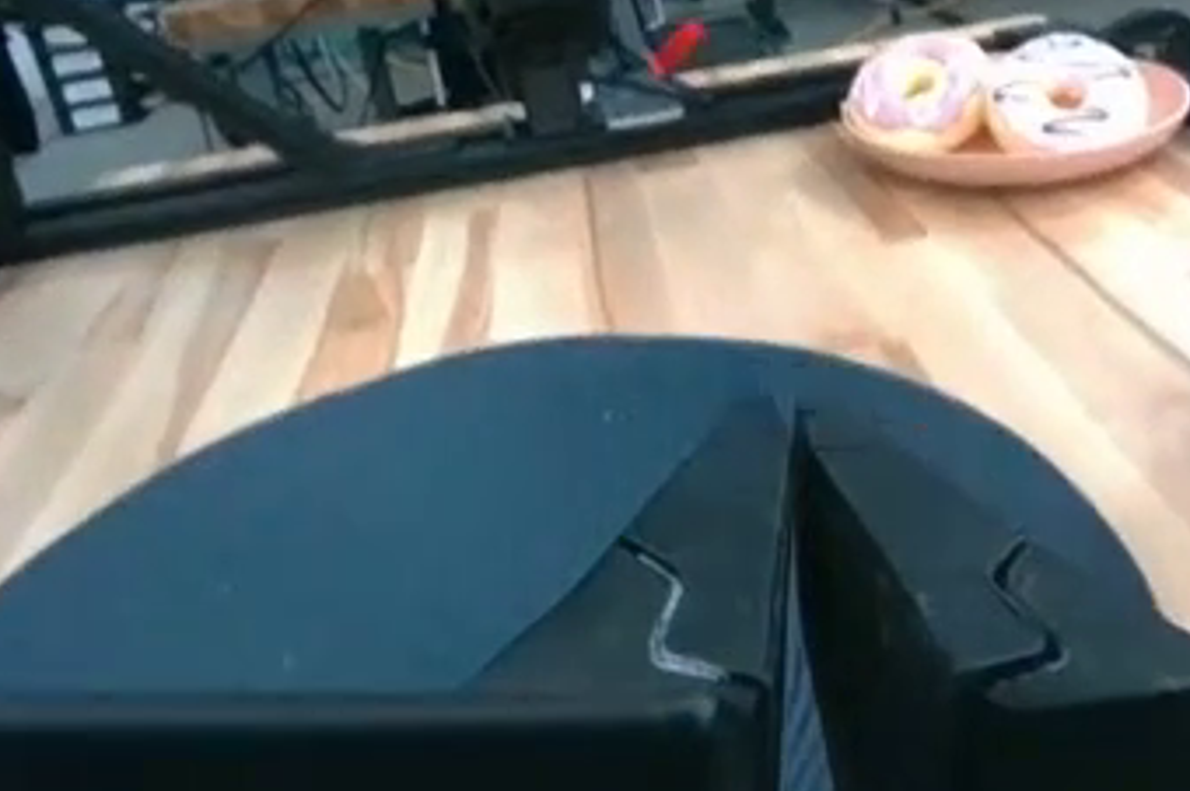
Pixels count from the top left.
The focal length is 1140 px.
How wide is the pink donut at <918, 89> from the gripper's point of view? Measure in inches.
3.0
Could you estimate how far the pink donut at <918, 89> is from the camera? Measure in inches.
25.9
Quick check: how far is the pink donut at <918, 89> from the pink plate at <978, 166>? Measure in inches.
3.3
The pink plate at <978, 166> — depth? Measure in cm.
59.3
